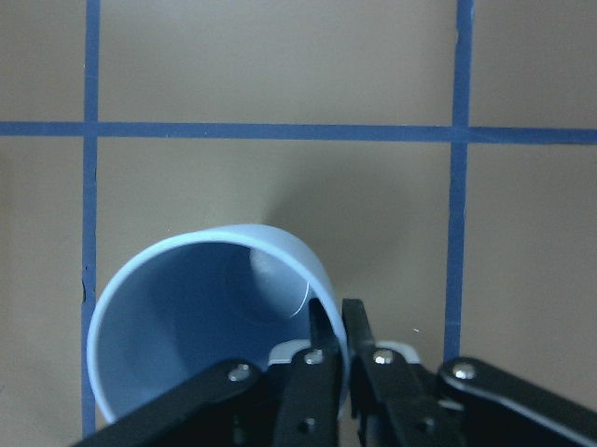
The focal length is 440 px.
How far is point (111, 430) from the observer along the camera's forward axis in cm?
8.8

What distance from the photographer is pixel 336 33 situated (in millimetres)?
269

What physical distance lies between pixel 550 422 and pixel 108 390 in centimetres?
13.6

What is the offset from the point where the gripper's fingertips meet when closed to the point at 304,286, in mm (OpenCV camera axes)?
(-12, -2, 92)

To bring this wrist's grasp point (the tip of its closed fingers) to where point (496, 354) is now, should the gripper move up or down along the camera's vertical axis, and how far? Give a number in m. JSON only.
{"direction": "down", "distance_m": 0.043}

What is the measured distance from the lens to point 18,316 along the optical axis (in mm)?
302

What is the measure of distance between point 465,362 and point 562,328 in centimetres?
19.6

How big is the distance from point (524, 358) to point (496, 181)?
0.111 meters

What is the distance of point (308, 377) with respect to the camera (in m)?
0.104

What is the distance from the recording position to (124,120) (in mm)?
285

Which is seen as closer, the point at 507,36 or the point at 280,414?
the point at 280,414

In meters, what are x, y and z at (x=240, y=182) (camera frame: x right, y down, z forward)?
(-0.042, -0.026, 0.280)

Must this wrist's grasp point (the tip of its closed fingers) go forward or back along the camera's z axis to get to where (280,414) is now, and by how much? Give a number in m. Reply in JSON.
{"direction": "back", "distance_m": 0.075}

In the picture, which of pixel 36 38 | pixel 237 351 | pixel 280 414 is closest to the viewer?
pixel 280 414

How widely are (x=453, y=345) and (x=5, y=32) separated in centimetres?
35.9

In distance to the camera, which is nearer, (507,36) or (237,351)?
(237,351)

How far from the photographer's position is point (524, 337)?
0.268 m

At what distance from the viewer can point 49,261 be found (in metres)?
0.297

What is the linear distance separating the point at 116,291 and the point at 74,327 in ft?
0.580

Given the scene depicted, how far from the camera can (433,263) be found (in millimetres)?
271

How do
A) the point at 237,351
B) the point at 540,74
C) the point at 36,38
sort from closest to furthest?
the point at 237,351 → the point at 540,74 → the point at 36,38

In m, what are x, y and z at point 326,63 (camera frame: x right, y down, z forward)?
(0.013, -0.098, 0.270)

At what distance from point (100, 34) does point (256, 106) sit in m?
0.115

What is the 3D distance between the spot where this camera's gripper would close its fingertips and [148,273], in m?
0.075

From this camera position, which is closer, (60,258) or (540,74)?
(540,74)

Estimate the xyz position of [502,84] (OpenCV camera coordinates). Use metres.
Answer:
(0.118, -0.083, 0.261)

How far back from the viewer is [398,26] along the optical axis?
26.5cm
